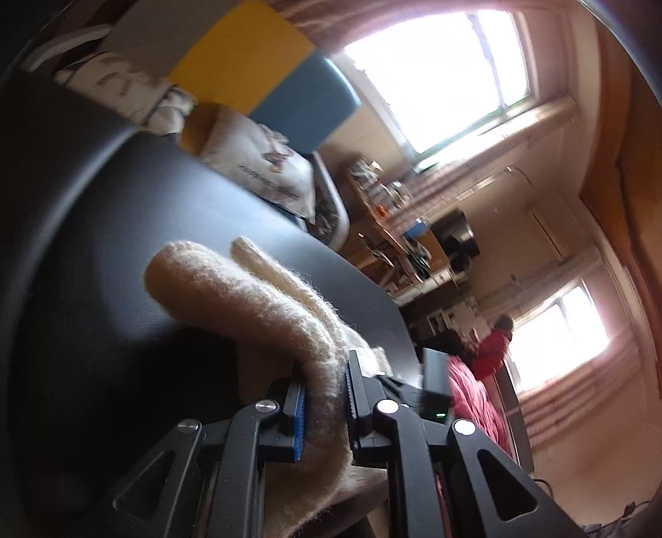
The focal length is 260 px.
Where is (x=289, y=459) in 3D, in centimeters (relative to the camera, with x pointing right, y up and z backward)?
(-1.1, -5.1, -6.3)

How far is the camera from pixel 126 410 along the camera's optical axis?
0.13 metres

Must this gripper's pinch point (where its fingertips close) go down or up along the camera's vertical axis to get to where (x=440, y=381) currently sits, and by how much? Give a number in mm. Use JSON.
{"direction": "down", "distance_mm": 53}

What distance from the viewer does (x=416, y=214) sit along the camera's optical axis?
1755 millimetres

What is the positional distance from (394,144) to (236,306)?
174.9cm

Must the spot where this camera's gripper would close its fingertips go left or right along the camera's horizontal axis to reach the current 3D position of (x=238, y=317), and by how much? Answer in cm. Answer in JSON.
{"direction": "left", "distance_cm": 3.7}

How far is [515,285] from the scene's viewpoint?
7.792 feet

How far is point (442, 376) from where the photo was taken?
218 mm

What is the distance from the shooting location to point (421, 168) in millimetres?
1631

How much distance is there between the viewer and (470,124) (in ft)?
4.70

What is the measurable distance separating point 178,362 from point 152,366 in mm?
28

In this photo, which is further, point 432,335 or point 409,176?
point 432,335

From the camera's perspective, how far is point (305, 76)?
2.453ft

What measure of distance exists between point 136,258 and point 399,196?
5.148 ft

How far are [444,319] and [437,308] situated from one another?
18.1 centimetres

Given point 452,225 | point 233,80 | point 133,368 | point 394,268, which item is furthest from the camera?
point 452,225

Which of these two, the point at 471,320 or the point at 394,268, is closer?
the point at 394,268

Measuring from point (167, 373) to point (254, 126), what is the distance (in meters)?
0.88

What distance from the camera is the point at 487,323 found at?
2.44 metres

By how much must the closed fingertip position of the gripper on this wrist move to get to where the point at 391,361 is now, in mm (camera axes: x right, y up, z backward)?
(156, -138, -440)

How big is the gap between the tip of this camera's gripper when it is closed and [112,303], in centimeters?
18.8

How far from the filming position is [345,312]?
50.7 cm

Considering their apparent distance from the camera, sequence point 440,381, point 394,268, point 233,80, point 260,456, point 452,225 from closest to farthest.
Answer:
point 260,456, point 440,381, point 233,80, point 394,268, point 452,225

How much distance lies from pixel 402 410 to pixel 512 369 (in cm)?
320.0

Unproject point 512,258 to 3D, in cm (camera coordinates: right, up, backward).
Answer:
(224.8, 37.1, -244.5)

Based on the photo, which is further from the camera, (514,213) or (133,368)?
(514,213)

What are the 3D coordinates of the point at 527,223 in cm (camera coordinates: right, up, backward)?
(250.5, 81.0, -234.8)
